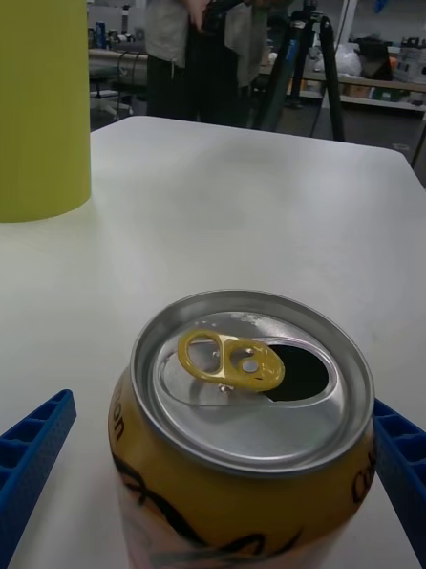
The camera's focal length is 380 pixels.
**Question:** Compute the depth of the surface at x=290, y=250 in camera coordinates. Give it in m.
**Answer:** 0.40

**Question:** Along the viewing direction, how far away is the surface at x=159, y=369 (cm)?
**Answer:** 9

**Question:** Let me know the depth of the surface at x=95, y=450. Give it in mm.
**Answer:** 196

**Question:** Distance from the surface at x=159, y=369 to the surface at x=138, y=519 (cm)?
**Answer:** 3

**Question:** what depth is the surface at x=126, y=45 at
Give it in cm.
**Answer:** 216

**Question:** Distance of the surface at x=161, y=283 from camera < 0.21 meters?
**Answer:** No

